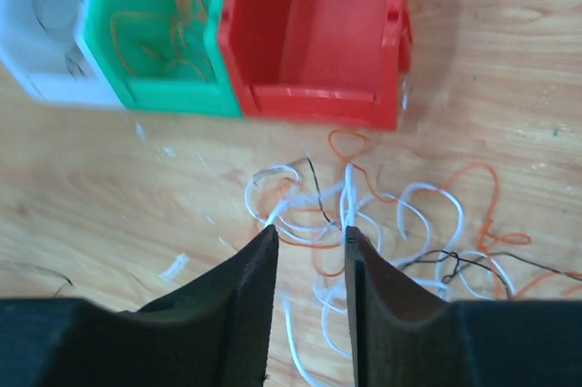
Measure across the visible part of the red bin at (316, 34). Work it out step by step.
Actual size ≈ 12.6 cm
Edge pixels: (221, 51), (410, 51)
Apparent size = 410 - 221 = 189 px
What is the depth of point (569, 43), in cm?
26.0
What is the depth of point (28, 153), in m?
0.414
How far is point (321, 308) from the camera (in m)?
0.297
